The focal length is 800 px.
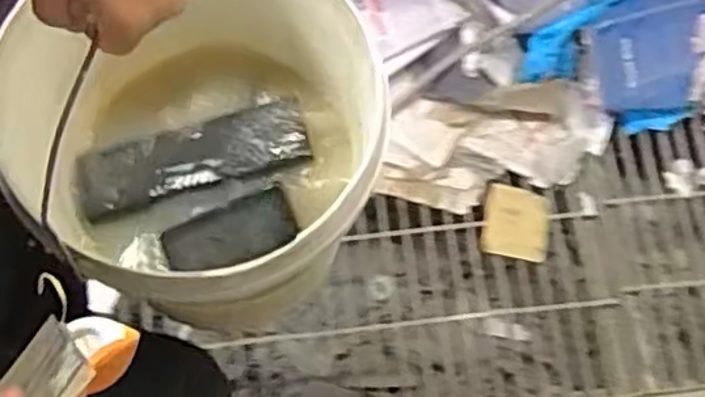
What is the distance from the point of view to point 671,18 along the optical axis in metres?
1.494

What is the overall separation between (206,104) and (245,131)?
0.184 ft

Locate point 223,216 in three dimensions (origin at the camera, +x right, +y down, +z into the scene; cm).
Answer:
(-12.2, 1.7, 76.1)

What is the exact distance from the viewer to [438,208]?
1534 mm

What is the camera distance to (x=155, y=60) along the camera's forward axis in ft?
2.752

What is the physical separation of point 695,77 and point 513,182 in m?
0.404

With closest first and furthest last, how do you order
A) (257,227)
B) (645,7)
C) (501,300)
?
1. (257,227)
2. (645,7)
3. (501,300)

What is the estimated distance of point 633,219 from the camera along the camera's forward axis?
5.721ft

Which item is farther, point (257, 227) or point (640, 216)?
point (640, 216)

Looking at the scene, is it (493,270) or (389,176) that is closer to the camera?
(389,176)

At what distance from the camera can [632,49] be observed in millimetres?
1514

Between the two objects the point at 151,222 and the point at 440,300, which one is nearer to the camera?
the point at 151,222

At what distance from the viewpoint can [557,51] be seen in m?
1.531

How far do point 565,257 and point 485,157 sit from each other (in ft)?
1.163

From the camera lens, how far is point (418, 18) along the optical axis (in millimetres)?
1608

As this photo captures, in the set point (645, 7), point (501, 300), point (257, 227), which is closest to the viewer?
point (257, 227)

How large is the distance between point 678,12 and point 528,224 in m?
0.482

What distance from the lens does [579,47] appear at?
5.046ft

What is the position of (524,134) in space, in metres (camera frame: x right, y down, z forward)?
(0.338, -0.126, 1.570)

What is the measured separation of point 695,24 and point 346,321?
34.74 inches

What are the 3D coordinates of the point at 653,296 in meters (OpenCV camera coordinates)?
(0.642, 0.210, 1.710)

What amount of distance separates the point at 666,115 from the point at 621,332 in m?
0.439

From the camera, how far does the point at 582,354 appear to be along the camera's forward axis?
1.636m
